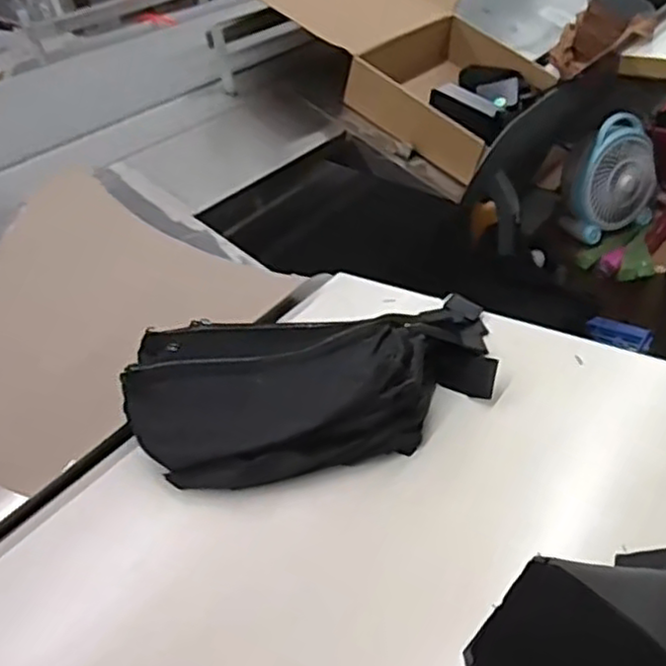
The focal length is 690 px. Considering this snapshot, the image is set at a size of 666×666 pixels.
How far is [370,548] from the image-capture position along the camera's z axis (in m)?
0.52

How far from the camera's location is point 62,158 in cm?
96.8

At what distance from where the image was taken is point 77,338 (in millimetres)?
809

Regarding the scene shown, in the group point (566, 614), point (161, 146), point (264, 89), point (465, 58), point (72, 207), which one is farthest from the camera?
point (465, 58)

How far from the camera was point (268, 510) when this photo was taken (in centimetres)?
54.4

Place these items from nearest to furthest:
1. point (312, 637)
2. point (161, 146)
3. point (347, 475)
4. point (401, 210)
1. point (312, 637)
2. point (347, 475)
3. point (161, 146)
4. point (401, 210)

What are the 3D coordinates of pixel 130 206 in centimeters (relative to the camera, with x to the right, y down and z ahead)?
(-25.0, -15.6, 97.4)

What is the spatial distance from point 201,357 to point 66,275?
0.956 ft

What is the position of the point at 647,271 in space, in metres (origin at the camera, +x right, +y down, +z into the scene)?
(0.702, -0.139, 1.483)

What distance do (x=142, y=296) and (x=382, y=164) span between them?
54.5 centimetres

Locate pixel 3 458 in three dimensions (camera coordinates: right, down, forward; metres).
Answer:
(-0.307, 0.124, 0.710)

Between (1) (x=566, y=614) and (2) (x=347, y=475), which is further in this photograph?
(2) (x=347, y=475)

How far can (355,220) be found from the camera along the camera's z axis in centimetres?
246.4

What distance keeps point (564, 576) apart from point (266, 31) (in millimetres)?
1103

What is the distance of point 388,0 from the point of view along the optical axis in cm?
141.2

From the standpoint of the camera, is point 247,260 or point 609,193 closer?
point 247,260

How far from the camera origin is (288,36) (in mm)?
1255

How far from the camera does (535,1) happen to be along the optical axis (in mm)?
1904

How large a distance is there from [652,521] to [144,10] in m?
1.57

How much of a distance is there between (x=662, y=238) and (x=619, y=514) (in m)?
1.26

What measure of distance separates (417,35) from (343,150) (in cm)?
33.6

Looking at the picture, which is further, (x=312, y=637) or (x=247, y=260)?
(x=247, y=260)

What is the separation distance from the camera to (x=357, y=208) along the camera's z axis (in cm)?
244.0
